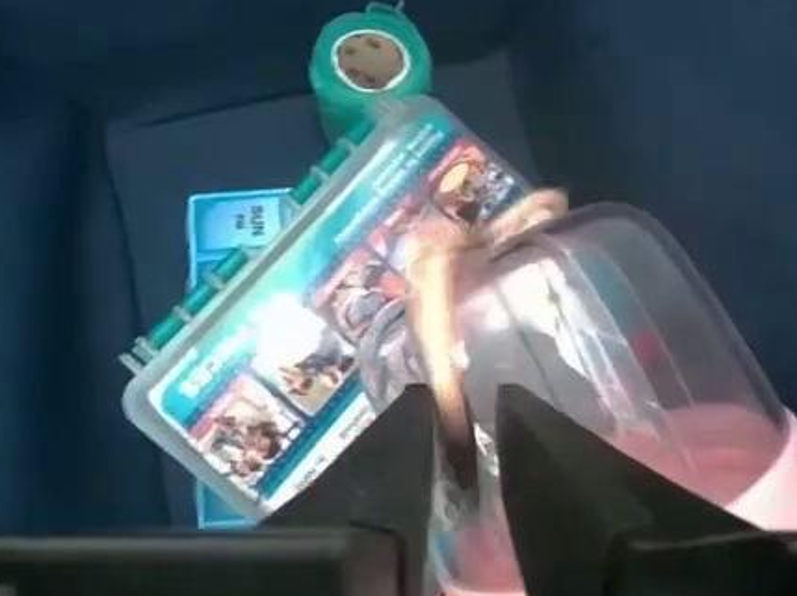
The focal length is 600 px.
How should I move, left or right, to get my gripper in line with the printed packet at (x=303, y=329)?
left
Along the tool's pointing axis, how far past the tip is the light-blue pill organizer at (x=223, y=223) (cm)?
14.3 cm
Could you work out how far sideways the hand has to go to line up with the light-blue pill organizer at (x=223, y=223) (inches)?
3.4 in left
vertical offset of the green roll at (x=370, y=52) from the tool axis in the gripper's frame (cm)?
6.6 cm up
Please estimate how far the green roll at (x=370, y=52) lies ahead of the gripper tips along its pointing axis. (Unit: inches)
6.1 in
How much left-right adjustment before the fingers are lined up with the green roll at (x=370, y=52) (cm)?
2.5 cm left
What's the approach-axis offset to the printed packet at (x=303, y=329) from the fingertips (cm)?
7.5 cm
